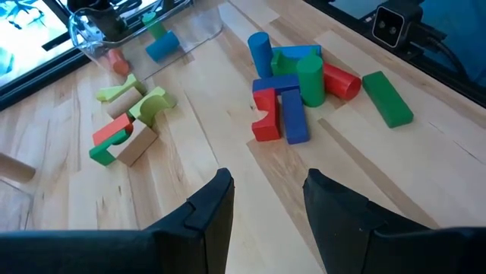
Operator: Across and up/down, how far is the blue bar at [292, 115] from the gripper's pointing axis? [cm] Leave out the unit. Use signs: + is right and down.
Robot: [+4.7, +2.0]
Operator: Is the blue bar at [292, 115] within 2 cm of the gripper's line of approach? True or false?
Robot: False.
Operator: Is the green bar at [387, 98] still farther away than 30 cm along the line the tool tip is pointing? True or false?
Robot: False.
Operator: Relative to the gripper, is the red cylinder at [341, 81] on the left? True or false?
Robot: False.
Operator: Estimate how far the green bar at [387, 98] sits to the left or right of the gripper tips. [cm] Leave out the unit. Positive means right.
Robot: +15.0
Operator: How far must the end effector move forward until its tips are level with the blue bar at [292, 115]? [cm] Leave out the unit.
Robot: 19.8
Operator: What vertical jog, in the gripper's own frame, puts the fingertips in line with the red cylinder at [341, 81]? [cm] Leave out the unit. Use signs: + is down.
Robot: -2.1
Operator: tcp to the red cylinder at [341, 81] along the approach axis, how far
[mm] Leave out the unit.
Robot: 203
